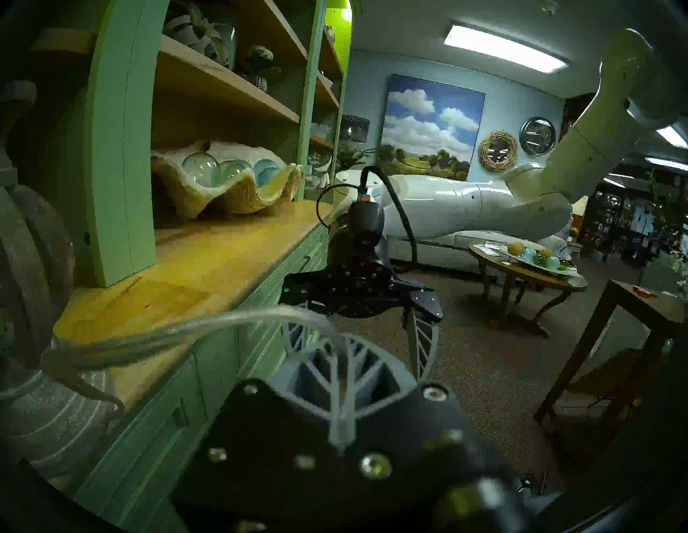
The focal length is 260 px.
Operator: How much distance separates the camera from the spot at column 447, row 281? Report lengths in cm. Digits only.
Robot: 261.1
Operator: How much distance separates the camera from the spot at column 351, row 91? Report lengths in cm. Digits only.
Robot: 299.7
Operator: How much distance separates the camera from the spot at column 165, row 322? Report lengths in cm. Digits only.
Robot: 26.5
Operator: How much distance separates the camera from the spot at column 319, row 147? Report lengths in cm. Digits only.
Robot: 165.4
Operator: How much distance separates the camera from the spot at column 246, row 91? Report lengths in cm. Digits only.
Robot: 59.4
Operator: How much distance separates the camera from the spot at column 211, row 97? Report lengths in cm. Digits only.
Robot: 67.1
